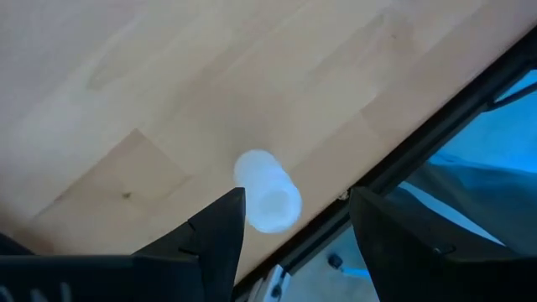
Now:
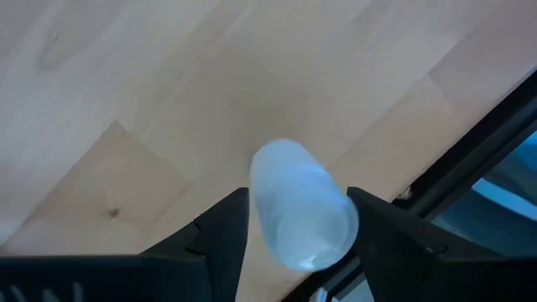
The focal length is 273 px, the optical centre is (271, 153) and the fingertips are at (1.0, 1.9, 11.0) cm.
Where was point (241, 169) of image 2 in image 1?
[226, 170]
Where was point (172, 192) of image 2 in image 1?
[174, 182]
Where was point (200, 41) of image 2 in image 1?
[207, 75]
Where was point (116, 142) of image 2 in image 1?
[135, 143]
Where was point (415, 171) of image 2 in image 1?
[351, 179]
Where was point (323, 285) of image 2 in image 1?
[280, 262]
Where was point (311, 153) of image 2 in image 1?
[277, 160]
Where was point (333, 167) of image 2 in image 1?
[292, 171]
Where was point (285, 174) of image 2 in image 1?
[257, 173]
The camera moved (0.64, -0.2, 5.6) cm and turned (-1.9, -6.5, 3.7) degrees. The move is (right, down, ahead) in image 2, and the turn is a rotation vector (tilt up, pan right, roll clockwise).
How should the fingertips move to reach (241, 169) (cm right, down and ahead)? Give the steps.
In image 1: (226, 170)
Lens distortion: small, but the point shifts too little to triangulate reliably
Depth ≈ 14.4 cm
Right of the camera = (x − centre x) × depth ÷ focal length = (241 − 271) × 14.4 ÷ 273 = -1.6 cm
Down from the camera = (y − centre y) × depth ÷ focal length = (169 − 153) × 14.4 ÷ 273 = 0.8 cm
From the fingertips = (right, down, depth) − fingertips = (-1.6, 0.8, 14.4) − (1.0, 1.9, 11.0) = (-2.6, -1.1, 3.4) cm
Would closing now pinch that exact spot? no
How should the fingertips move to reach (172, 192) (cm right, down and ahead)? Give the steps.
In image 1: (174, 182)
Lens distortion: small
Without the rotation = (174, 182) rotated by (1.9, 6.5, -3.7) degrees = (210, 177)
Shift in x = 210 − 172 = 38 px
Pixels from centre = 210 − 271 = -61 px
Depth = (focal length × move right − pixels from centre × move ahead) ÷ shift = (273 × 0.64 − (-61) × 5.6) ÷ 38 = (174.72 − (-341.6)) ÷ 38 = 516.32 ÷ 38 = 13.6 cm
Right of the camera = (x − centre x) × depth ÷ focal length = (172 − 271) × 13.6 ÷ 273 = -4.9 cm
Down from the camera = (y − centre y) × depth ÷ focal length = (192 − 153) × 13.6 ÷ 273 = 1.9 cm
From the fingertips = (right, down, depth) − fingertips = (-4.9, 1.9, 13.6) − (1.0, 1.9, 11.0) = (-5.9, 0.0, 2.6) cm
Would closing now pinch that exact spot? no
